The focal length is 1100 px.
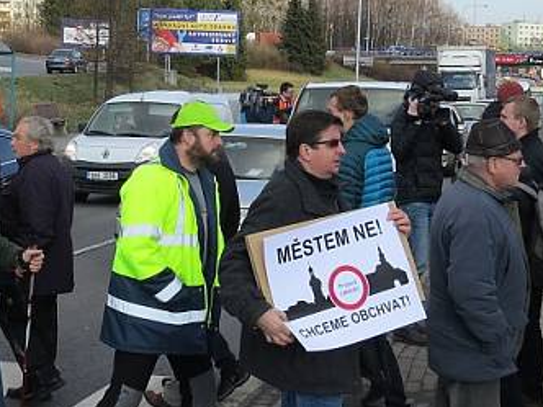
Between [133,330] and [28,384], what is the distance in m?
2.31

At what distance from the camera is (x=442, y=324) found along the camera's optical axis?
4.69 m

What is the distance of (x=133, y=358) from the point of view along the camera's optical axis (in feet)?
16.9

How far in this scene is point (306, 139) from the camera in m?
4.39

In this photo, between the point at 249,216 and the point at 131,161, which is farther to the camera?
the point at 131,161

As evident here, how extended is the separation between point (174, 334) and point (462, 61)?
44.2 meters

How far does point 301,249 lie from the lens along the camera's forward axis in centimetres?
435

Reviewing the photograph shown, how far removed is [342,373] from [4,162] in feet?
32.0

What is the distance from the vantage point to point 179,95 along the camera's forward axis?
64.6ft

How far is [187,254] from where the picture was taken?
5.07 m

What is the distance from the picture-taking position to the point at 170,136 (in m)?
5.17

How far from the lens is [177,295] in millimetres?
5060

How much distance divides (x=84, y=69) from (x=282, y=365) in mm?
55278

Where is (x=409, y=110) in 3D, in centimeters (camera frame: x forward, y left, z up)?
(789, -99, 67)

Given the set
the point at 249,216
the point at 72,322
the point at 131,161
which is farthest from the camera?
the point at 131,161

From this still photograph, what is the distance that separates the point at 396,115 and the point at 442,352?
376 cm

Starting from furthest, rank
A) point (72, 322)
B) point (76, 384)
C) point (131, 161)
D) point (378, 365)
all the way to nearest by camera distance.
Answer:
point (131, 161), point (72, 322), point (76, 384), point (378, 365)

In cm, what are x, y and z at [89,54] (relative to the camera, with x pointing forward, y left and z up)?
(4908, 826, 674)

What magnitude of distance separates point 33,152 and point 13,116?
2830 centimetres

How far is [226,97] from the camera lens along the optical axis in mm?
21062

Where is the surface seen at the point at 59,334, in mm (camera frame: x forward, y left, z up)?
(9150, 1771, -1091)

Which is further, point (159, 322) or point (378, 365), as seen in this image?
point (378, 365)

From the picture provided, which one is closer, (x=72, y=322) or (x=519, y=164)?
(x=519, y=164)
